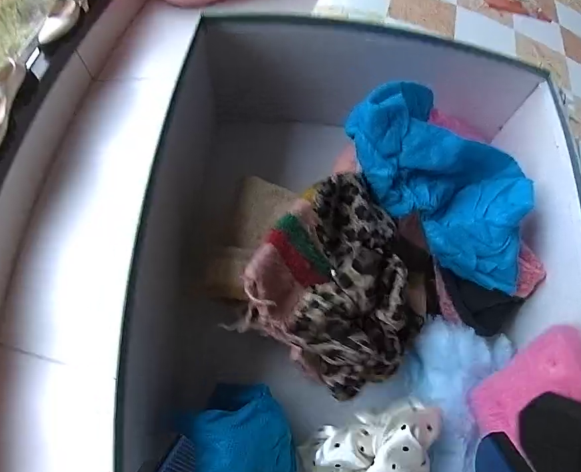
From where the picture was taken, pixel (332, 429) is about 18.5 centimeters away.
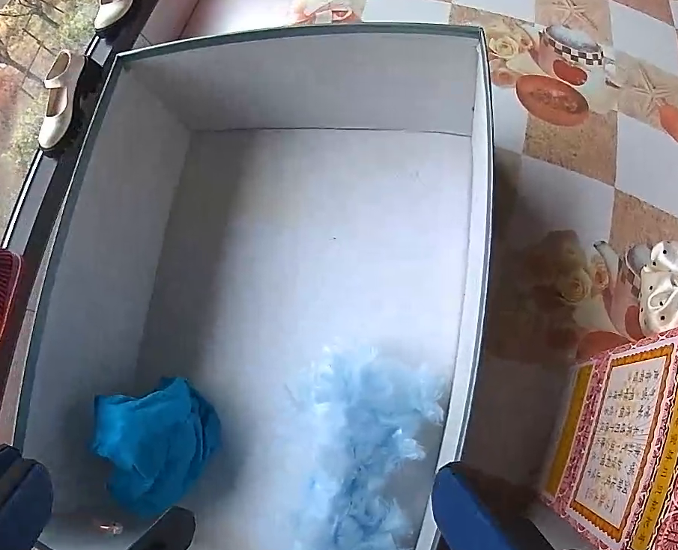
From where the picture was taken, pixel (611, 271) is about 24.9 centimeters away.
